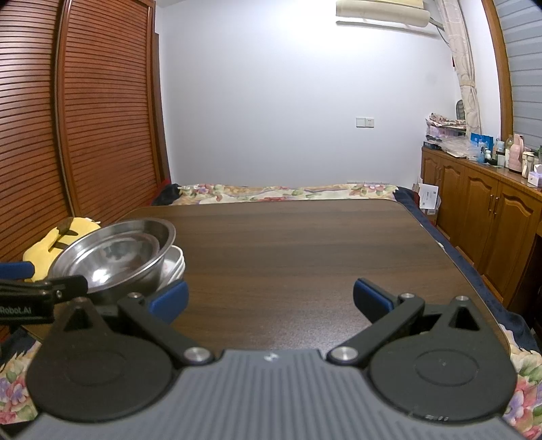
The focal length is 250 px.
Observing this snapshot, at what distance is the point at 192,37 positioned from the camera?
180.5cm

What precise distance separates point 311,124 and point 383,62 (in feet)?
2.984

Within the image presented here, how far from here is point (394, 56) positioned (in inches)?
65.75

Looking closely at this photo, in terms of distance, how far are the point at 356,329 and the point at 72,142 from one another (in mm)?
1093

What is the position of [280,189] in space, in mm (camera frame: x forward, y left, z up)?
(1547, -47, 200)

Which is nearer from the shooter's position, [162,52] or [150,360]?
[150,360]

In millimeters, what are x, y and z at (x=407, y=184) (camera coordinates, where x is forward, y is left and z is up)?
(2093, -1258, 350)

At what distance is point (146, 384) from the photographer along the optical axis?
0.133 ft

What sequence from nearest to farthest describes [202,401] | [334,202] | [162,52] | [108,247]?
[202,401], [108,247], [334,202], [162,52]

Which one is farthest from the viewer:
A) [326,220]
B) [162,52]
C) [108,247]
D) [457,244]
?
[162,52]

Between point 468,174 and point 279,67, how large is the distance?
5.563ft

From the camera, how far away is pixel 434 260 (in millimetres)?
293

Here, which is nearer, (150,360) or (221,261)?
(150,360)

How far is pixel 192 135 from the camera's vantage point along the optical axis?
2.186 meters

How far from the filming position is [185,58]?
6.220 feet

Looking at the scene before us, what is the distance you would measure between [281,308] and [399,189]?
1.358m

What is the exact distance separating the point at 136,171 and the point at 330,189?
1.122 metres

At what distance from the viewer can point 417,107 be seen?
1.807m

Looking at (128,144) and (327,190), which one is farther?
(327,190)

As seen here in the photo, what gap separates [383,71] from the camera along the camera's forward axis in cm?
174.8

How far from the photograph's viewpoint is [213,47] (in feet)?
6.020

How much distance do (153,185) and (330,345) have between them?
4.682ft

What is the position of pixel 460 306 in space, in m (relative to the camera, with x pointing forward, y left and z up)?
(0.067, -0.067, -0.030)
